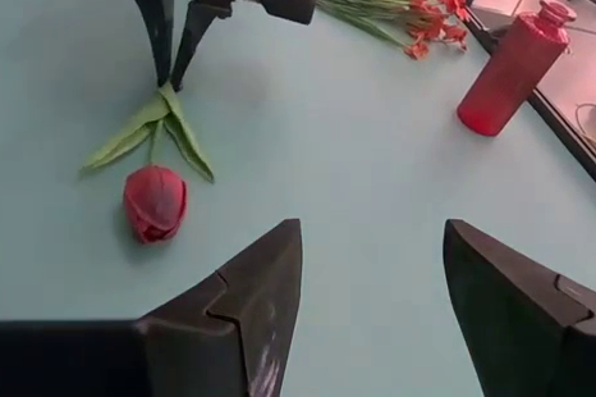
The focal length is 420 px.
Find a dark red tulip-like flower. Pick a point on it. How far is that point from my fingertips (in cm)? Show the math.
Where the fingertips would meet: at (378, 238), depth: about 10.9 cm
Dark red tulip-like flower: at (154, 202), depth: about 21.9 cm
Ahead = object depth - fingertip depth = 21.9 - 10.9 = 11.0 cm
Right of the fingertips: about -10.8 cm
Down from the fingertips: about 0.0 cm
Straight-line distance = sqrt(ahead^2 + right^2 + down^2) = sqrt(11.0^2 + (-10.8)^2 + 0.0^2) = 15.4 cm
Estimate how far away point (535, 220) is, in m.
0.361
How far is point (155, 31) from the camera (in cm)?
29.3
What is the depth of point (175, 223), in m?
0.227
